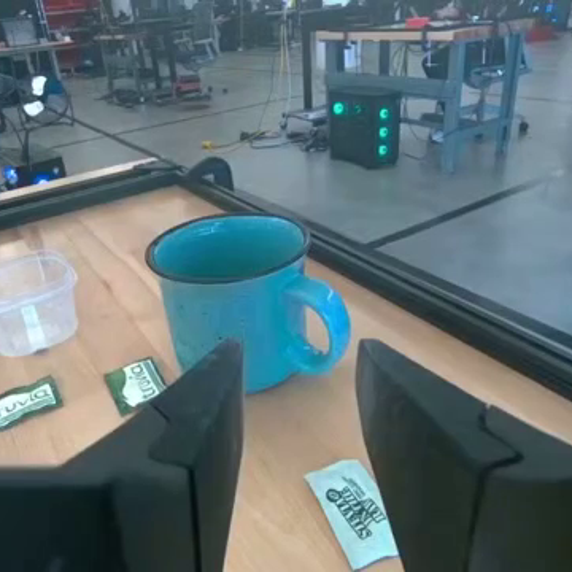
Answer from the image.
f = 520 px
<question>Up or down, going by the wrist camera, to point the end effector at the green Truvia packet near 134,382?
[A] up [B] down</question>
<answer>B</answer>
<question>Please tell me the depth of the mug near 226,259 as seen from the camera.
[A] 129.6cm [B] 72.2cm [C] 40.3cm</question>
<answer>C</answer>
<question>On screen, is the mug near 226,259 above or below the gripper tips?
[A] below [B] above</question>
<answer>B</answer>
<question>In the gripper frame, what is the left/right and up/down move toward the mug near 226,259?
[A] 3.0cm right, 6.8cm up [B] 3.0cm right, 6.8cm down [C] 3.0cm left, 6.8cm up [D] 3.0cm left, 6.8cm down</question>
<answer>D</answer>
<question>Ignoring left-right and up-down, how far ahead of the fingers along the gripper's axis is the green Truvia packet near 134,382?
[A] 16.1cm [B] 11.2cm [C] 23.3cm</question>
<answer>C</answer>
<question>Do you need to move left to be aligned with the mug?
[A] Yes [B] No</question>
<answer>A</answer>
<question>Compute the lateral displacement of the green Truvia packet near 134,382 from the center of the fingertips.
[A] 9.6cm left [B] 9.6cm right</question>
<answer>A</answer>
